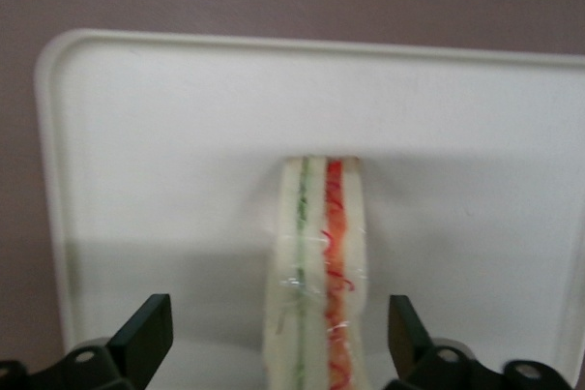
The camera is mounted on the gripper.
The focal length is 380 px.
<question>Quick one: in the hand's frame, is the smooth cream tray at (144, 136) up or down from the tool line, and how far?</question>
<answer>up: 66 millimeters</answer>
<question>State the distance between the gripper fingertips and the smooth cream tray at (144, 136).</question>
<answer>149 millimeters</answer>
